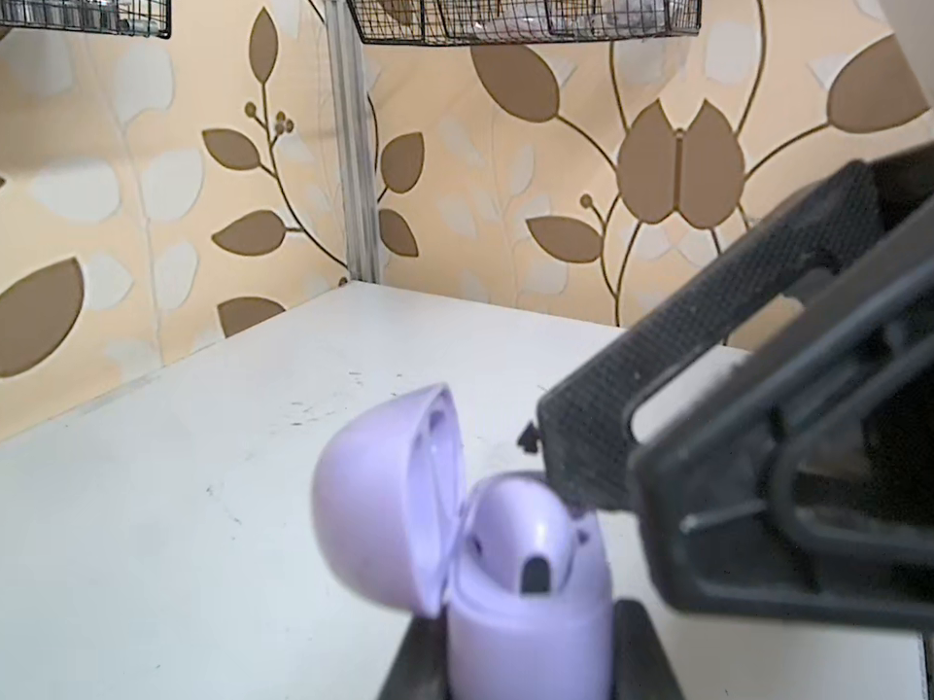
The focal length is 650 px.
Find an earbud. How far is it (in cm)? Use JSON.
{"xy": [524, 542], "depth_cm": 8.1}
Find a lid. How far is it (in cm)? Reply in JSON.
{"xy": [388, 476], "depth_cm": 8.2}
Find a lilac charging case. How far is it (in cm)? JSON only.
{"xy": [427, 549], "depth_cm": 8.1}
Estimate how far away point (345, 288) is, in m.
0.90
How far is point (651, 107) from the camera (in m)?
0.75
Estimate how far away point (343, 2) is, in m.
0.87
